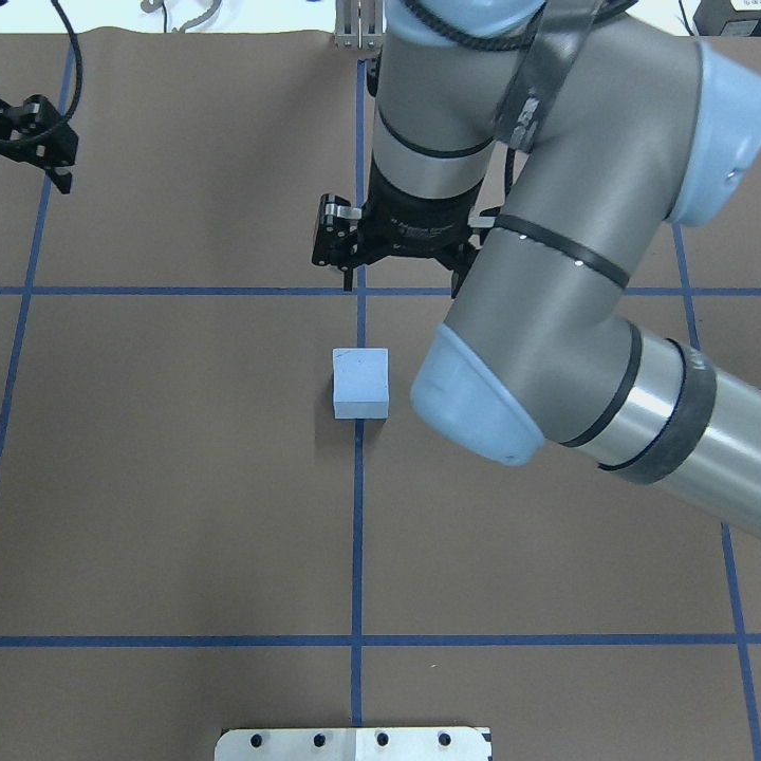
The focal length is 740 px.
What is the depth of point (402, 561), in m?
0.788
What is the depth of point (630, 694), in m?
0.740
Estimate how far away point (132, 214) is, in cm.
93.5
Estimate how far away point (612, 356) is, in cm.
36.5
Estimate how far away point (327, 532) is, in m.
0.795
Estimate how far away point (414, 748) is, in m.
0.708
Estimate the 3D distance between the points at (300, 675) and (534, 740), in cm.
23.9
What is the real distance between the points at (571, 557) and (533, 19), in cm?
58.9
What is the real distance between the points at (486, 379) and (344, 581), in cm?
48.1
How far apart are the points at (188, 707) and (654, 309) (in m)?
0.686
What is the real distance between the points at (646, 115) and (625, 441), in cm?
15.7
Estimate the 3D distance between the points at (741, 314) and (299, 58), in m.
0.671
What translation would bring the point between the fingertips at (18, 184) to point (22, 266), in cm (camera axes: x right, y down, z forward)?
-10.1, 4.2, 21.9
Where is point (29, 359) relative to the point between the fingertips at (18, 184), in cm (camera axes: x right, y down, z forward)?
-7.4, 15.7, 17.9
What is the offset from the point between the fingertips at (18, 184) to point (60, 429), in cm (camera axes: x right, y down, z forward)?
-2.4, 23.6, 14.8
